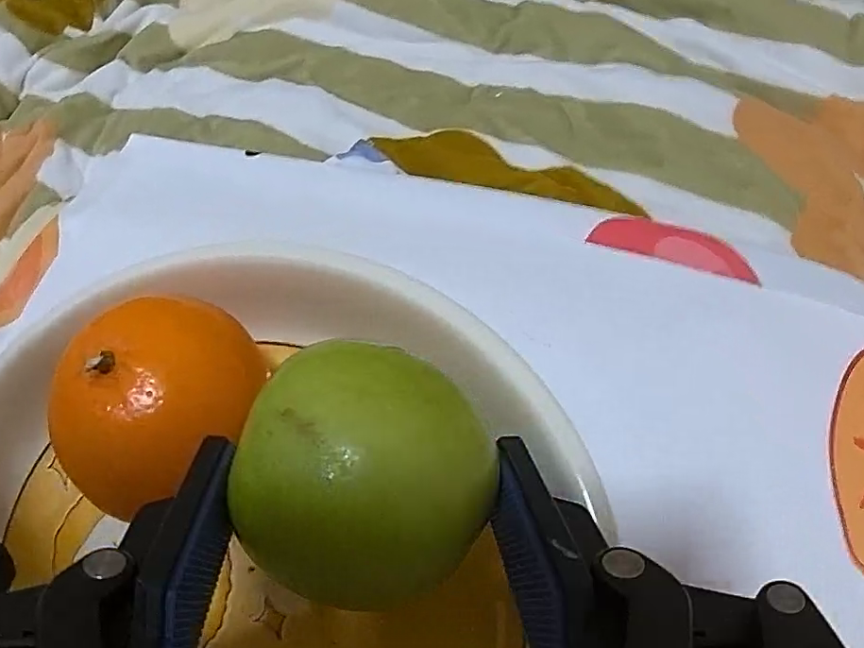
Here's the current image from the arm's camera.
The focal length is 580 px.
Exceeds 0.097 m in width: the green apple at (x=364, y=474)? Write 1 for yes and 0 for no.
0

Give me the depth of the green apple at (x=364, y=474).
0.091 m.

